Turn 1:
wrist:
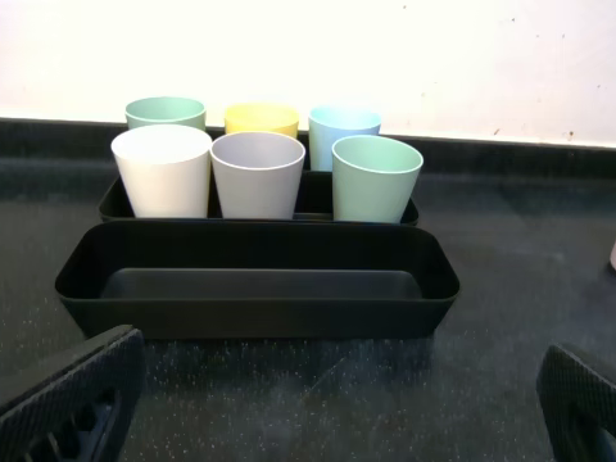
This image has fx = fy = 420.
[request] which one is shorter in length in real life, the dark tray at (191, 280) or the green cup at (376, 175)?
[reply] green cup
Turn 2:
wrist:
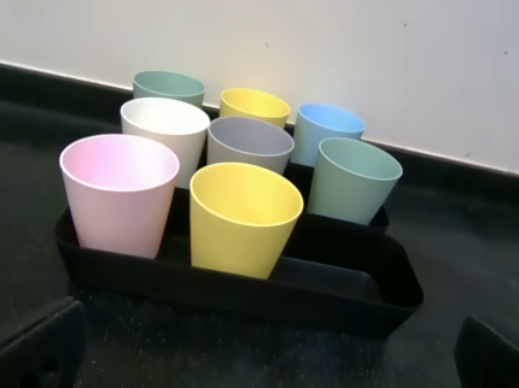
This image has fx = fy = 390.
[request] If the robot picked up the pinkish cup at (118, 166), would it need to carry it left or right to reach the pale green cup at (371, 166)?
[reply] right
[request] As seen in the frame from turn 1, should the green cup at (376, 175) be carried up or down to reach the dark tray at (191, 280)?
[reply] down
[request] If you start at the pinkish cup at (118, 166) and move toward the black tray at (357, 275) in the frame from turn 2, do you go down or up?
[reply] down
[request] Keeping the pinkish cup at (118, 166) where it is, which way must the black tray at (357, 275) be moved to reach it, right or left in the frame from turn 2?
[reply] left
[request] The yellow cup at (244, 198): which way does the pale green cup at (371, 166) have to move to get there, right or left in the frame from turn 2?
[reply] left
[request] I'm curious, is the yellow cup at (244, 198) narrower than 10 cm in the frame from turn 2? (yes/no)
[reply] yes
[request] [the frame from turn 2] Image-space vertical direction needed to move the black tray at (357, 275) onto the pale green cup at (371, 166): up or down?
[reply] up
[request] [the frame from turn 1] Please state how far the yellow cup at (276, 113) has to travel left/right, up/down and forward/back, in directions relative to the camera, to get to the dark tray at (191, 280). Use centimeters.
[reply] left: 5.7, down: 15.9, back: 9.5
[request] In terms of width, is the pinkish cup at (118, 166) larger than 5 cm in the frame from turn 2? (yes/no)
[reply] yes
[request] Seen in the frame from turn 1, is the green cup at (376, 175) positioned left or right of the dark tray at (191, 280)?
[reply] right
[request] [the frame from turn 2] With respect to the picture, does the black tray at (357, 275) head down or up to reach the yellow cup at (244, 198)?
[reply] up
